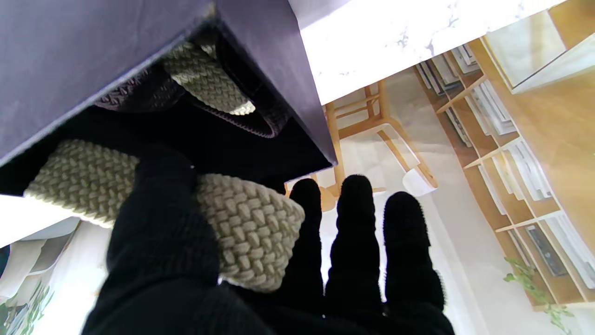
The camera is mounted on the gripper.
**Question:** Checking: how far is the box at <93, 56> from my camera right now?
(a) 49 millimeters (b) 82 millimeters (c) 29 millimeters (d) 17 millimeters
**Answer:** b

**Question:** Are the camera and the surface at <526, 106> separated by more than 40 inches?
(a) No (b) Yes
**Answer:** a

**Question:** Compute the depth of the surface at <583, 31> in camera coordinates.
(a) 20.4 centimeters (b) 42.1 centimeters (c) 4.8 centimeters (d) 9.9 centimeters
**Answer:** b

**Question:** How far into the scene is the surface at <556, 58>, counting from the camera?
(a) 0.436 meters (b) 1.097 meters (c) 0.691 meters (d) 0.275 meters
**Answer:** a

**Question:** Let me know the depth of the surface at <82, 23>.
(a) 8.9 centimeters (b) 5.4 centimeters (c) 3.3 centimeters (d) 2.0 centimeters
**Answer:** a

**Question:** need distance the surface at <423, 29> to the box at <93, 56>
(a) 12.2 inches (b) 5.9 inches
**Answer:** a

